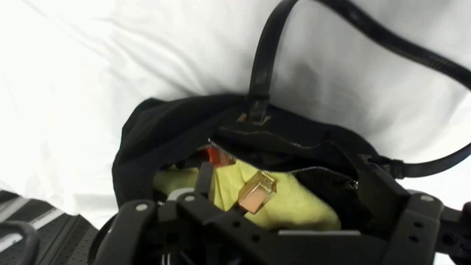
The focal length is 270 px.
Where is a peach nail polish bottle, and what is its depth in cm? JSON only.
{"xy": [256, 195], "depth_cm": 32.2}
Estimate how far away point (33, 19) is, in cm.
31.2
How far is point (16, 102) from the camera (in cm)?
37.3
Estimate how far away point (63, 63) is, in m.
0.334
